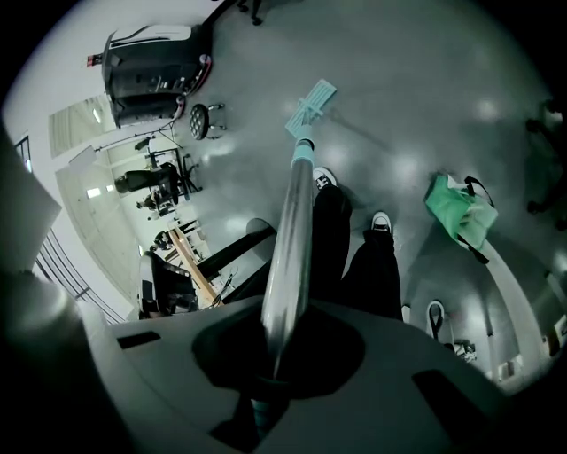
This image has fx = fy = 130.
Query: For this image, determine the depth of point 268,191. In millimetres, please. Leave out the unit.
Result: 1114
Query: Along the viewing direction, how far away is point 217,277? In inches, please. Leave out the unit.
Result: 213.4
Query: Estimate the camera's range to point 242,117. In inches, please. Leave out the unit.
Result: 36.1
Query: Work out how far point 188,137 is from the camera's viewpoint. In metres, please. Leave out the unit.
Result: 1.607
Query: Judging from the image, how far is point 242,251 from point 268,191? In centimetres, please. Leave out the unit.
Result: 55.7
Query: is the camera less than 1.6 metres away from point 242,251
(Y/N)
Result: Y.
